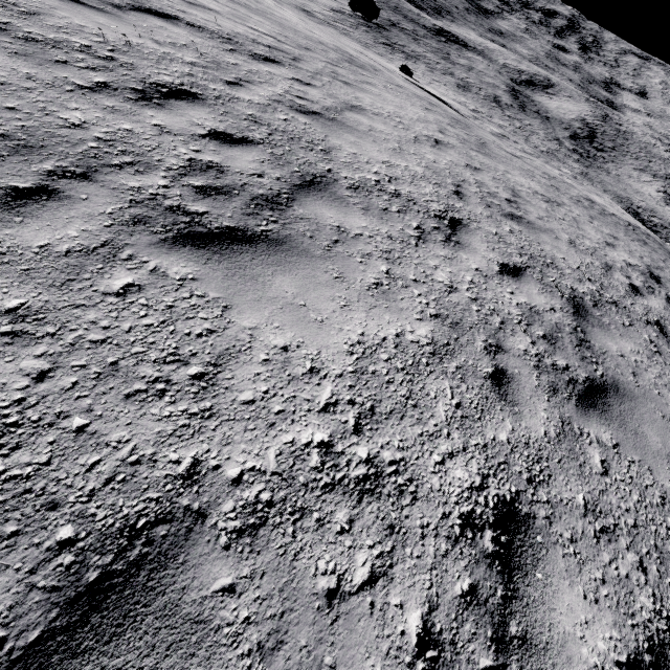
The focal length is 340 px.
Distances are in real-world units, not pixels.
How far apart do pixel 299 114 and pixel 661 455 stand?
6.54 meters

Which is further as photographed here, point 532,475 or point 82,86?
point 82,86

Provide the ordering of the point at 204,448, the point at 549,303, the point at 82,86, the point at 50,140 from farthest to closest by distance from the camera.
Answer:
the point at 549,303 → the point at 82,86 → the point at 50,140 → the point at 204,448

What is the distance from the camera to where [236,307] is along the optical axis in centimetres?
255

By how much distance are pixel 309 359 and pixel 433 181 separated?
4.80 m

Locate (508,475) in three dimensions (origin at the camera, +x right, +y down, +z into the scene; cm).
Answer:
(127, 103, 246)

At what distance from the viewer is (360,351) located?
8.91 feet

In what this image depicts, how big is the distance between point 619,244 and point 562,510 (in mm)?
9416

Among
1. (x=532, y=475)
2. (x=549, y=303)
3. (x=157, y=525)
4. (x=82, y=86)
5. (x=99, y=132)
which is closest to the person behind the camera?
(x=157, y=525)

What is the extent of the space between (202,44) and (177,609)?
829cm

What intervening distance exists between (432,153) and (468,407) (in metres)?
6.22

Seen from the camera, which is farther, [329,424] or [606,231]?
[606,231]

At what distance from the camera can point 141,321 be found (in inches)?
86.6

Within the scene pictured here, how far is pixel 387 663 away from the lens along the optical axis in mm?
1555

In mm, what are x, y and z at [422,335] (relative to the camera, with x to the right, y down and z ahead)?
(812, 5, 3113)

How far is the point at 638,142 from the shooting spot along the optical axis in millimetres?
74375

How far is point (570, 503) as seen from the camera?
8.31ft

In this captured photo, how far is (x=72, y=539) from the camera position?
4.74ft

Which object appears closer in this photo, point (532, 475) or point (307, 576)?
point (307, 576)

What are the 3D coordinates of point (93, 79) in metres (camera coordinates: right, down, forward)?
(-2.77, -2.94, 3.85)

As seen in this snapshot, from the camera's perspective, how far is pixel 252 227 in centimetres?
321

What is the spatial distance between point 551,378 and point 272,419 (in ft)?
9.71

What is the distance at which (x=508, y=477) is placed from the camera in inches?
96.4
